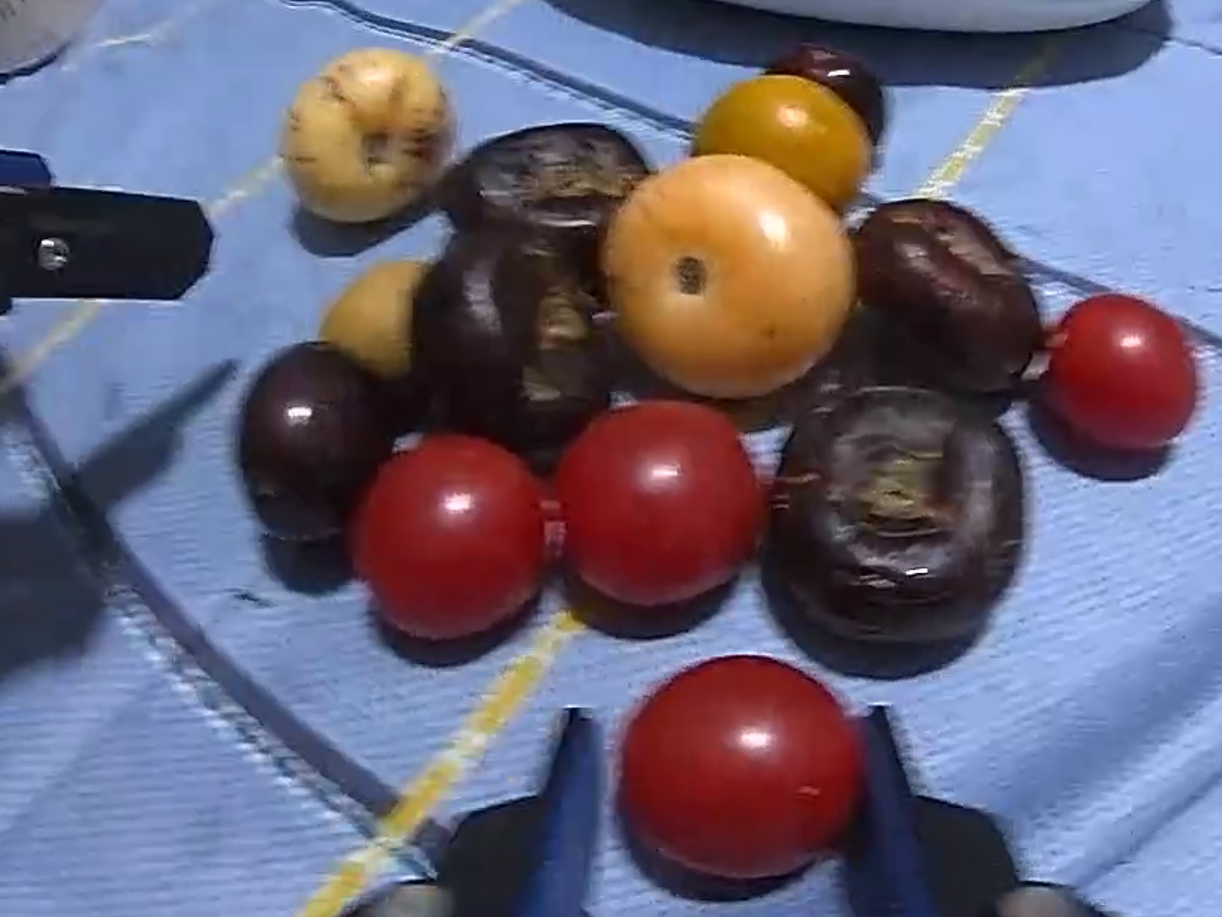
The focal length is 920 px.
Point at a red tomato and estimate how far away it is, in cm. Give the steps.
Position in the image: (744, 763)
Opposite edges: (621, 768), (862, 768)
Size in pixels = 862 − 621 = 241 px
Physical size ≈ 3.0 cm
Distance = focal length × physical size / size in pixels = 920 × 3.0 / 241 = 11.5 cm
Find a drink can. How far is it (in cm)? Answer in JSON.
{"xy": [14, 27], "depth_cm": 26.0}
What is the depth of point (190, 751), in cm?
12.7
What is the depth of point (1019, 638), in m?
0.143
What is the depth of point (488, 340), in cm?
13.7
